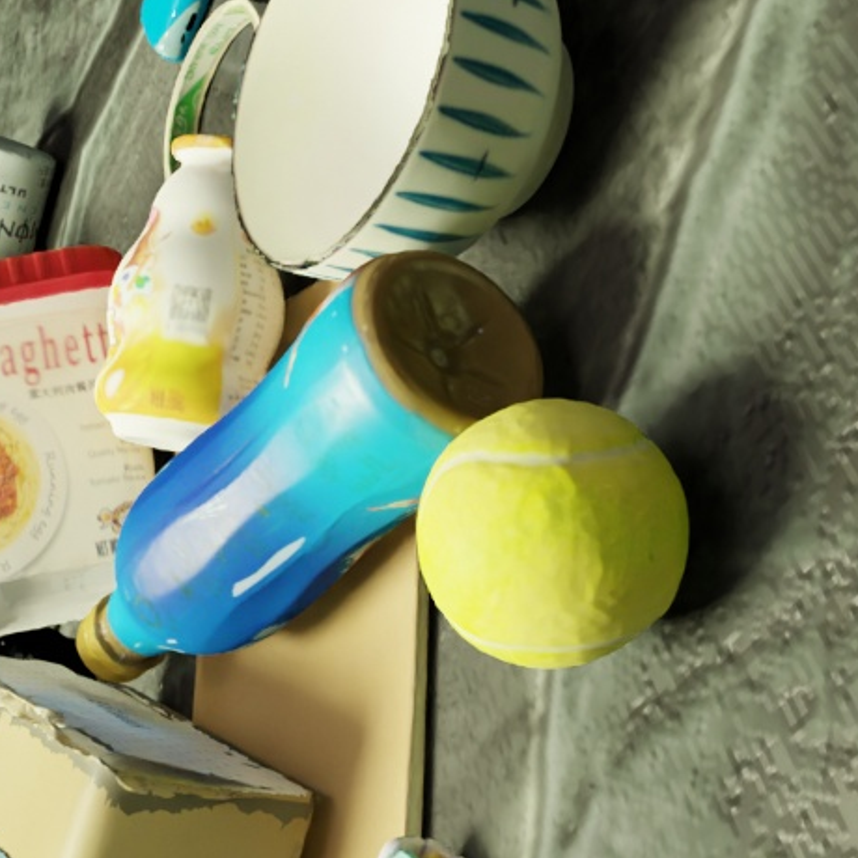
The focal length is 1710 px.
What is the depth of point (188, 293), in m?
0.574
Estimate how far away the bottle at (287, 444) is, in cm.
53.5
